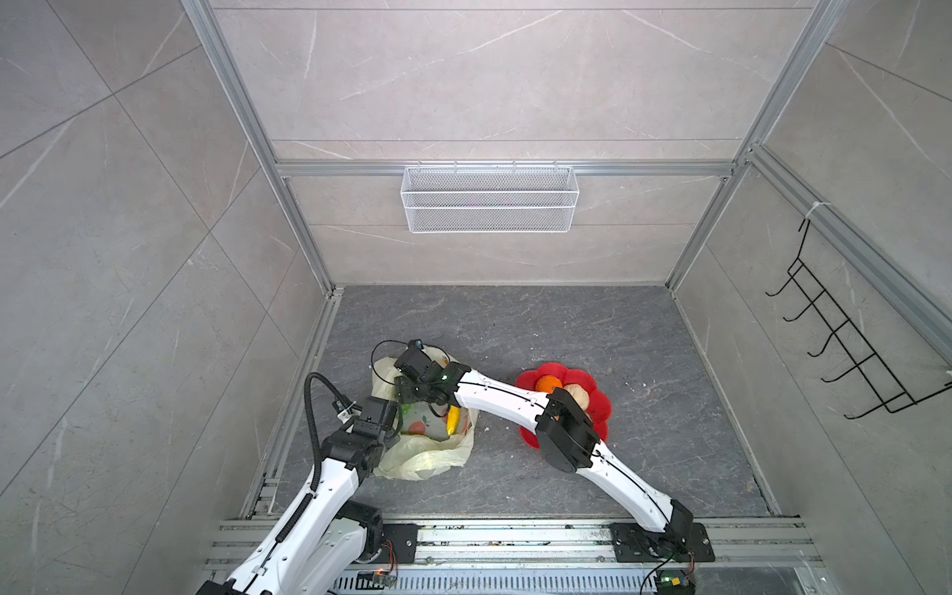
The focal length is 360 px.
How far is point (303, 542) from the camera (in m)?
0.46
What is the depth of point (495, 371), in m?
1.02
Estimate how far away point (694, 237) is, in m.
1.10
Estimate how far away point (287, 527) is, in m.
0.46
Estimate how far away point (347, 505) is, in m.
0.68
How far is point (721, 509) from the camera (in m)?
0.80
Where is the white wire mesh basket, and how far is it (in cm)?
(432, 204), 95.2 cm
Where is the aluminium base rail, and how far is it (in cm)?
(441, 544), 76.3 cm
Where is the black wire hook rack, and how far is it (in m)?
(894, 397), 0.593 m
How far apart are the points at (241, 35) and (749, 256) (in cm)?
125.6
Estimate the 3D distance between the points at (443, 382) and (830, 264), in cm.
79.7
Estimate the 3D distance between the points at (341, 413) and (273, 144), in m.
0.69
